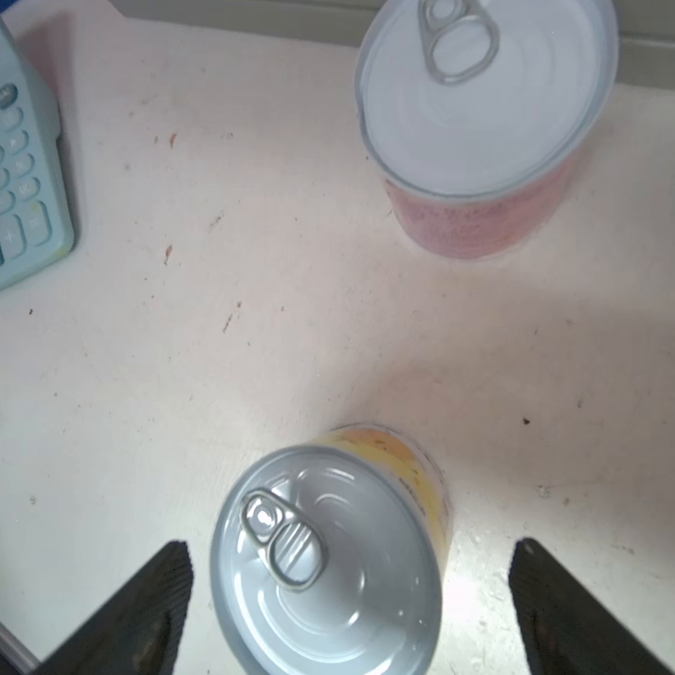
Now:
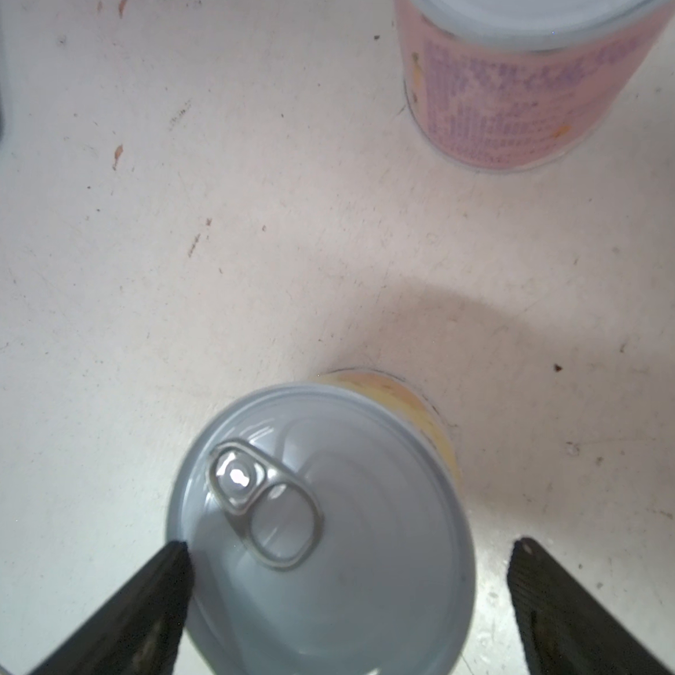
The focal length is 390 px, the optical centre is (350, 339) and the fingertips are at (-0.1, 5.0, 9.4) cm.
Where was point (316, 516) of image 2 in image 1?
[323, 548]
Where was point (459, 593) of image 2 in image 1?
[427, 609]
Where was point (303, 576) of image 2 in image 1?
[313, 596]
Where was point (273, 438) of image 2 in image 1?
[288, 487]
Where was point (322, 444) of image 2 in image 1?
[325, 492]
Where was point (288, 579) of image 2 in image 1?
[301, 598]
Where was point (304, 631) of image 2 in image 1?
[314, 641]
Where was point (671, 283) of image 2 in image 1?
[616, 348]
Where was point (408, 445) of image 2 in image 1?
[389, 492]
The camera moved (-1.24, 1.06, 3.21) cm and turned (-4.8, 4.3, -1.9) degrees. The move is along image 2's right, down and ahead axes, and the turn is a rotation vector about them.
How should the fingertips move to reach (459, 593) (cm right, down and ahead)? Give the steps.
In image 1: (427, 609)
Lens distortion: small
Corrected for the turn = (427, 609) rotated by (4.8, -4.3, 1.9) degrees = (386, 562)
Parallax in x = 386 - 459 = -73 px
Pixels from centre = 386 - 350 = 36 px
Depth = (focal length * move right - pixels from centre * move ahead) / parallax = (390 * (-1.24) - 36 * 3.21) / (-73) = (-483.6 - 115.56) / (-73) = -599.16 / (-73) = 8.2 cm
Right of the camera: about 2.3 cm
Down from the camera: about 5.0 cm
Offset = (right, down, depth) - fingertips = (2.3, 5.0, 8.2) - (-0.1, 5.0, 9.4) = (2.4, 0.0, -1.2) cm
Would closing now pinch that exact spot? maybe
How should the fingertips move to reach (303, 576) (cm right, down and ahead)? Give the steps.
In image 1: (313, 596)
Lens distortion: small
Corrected for the turn = (313, 596) rotated by (4.8, -4.3, 1.9) degrees = (278, 552)
Parallax in x = 278 - 303 = -25 px
Pixels from centre = 278 - 350 = -72 px
Depth = (focal length * move right - pixels from centre * move ahead) / parallax = (390 * (-1.24) - (-72) * 3.21) / (-25) = (-483.6 - (-231.12)) / (-25) = -252.48 / (-25) = 10.1 cm
Right of the camera: about -1.2 cm
Down from the camera: about 5.7 cm
Offset = (right, down, depth) - fingertips = (-1.2, 5.7, 10.1) - (-0.1, 5.0, 9.4) = (-1.1, 0.7, 0.7) cm
Would closing now pinch that exact spot? yes
